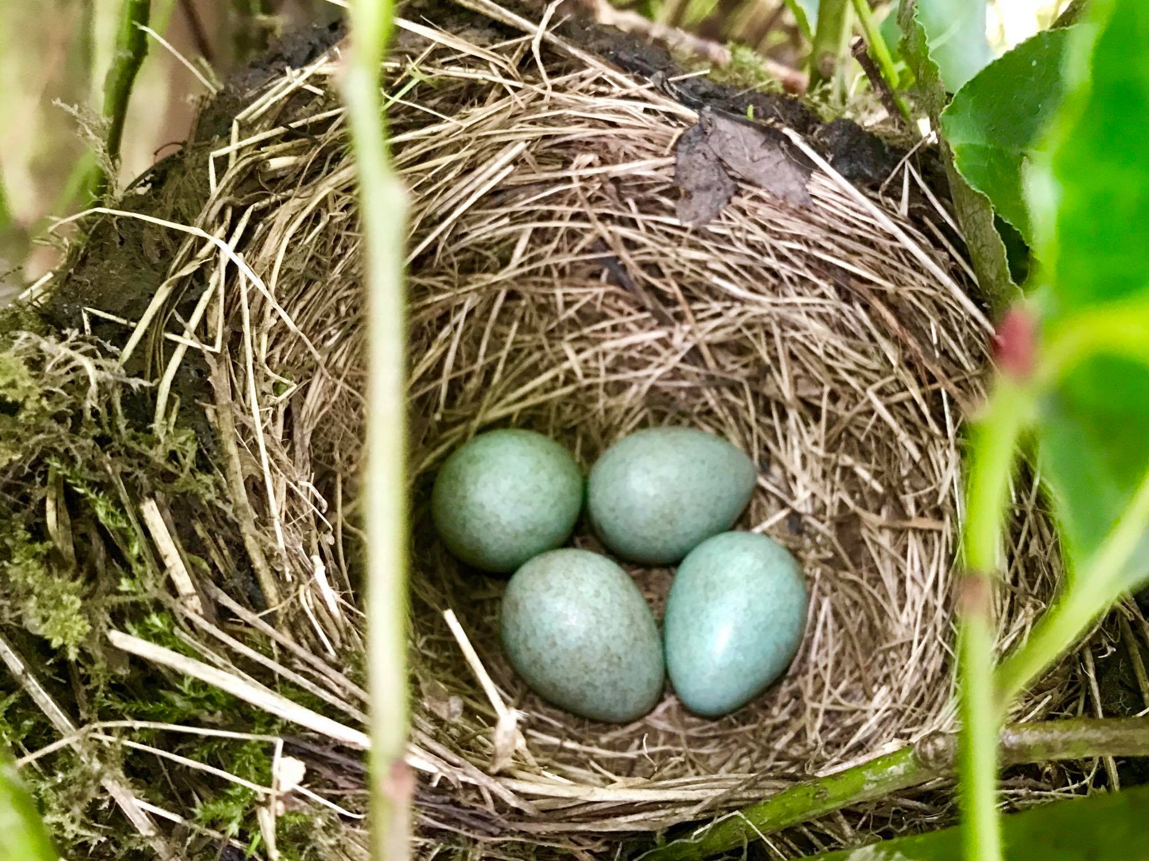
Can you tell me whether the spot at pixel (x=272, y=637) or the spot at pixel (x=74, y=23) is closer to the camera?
spot at pixel (x=272, y=637)
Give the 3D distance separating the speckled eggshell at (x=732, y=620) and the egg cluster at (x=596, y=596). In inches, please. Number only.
0.8
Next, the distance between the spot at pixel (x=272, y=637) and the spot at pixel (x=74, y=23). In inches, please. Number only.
4.0
